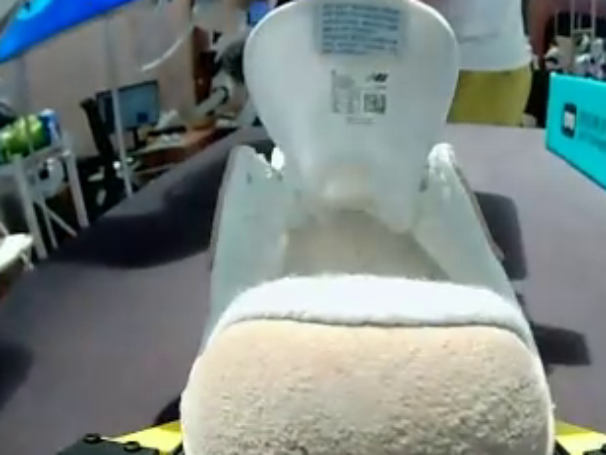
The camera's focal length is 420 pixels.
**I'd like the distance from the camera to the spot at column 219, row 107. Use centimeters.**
about 457.0cm

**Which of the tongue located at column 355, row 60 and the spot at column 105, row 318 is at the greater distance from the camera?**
the spot at column 105, row 318

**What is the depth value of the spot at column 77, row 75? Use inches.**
about 104.2in

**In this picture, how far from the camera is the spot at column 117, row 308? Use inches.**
about 11.0in

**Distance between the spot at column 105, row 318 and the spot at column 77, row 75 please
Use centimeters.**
about 310.1cm

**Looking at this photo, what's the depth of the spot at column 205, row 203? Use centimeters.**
about 47.3cm

